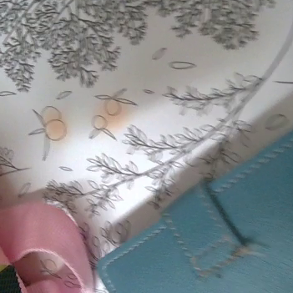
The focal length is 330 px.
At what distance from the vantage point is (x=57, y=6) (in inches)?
5.21

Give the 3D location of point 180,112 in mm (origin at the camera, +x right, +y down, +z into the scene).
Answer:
(13, -13, 122)

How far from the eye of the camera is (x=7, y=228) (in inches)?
6.17

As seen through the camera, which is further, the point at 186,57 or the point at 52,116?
the point at 52,116

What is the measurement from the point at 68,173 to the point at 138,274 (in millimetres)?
54

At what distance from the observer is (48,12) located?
0.135 metres

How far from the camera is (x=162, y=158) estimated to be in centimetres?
12.9

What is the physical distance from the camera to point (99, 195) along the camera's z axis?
0.474 feet

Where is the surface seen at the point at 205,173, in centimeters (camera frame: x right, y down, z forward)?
(2.3, 1.0, 12.3)

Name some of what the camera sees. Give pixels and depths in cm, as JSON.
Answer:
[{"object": "strap", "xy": [42, 284], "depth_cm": 16.9}, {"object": "notebook", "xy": [263, 263], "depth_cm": 10.2}]

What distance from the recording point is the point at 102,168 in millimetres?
141

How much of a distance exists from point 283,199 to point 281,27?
0.055 metres

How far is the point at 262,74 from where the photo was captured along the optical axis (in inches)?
4.23

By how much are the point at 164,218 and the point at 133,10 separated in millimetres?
77

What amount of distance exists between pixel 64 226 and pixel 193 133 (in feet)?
0.245

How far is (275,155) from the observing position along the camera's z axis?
3.83 inches

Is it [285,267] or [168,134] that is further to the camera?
[168,134]
